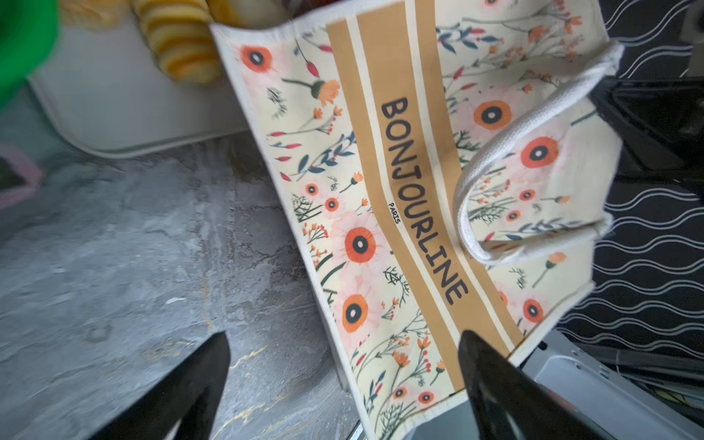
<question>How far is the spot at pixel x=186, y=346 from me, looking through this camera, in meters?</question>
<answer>0.225 m</answer>
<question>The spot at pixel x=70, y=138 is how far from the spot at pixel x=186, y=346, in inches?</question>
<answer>7.5 in</answer>
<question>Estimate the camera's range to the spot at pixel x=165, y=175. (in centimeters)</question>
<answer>24.1 cm</answer>
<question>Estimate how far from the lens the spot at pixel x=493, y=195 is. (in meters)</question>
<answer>0.232 m</answer>
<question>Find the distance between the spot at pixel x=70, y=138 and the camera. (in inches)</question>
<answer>7.9 in</answer>
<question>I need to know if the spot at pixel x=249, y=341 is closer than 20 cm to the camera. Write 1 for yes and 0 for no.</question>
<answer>0</answer>
